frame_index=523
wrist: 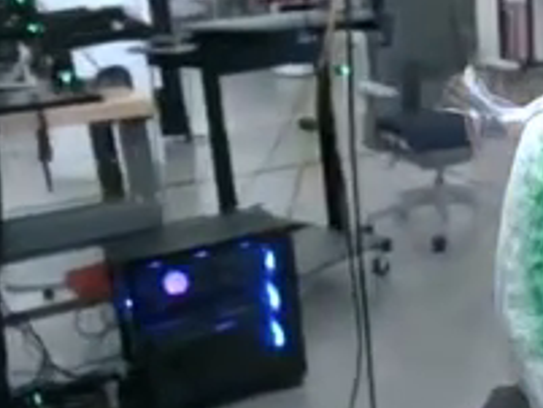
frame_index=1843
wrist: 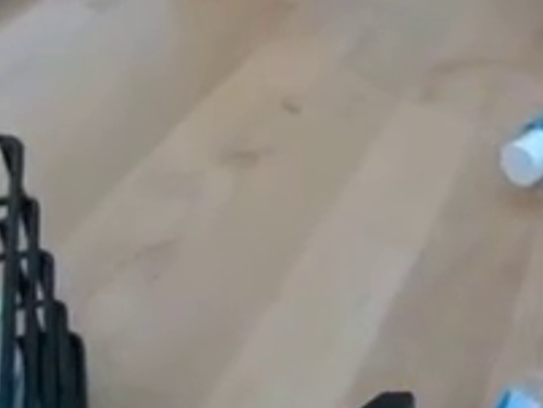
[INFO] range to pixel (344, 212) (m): 0.4
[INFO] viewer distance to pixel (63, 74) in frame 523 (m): 2.8
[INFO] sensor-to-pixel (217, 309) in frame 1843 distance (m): 0.4
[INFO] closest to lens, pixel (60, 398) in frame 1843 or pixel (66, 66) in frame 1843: pixel (60, 398) in frame 1843
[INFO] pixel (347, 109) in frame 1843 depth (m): 0.5
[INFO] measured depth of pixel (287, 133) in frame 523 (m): 3.8
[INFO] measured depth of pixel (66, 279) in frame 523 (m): 2.8
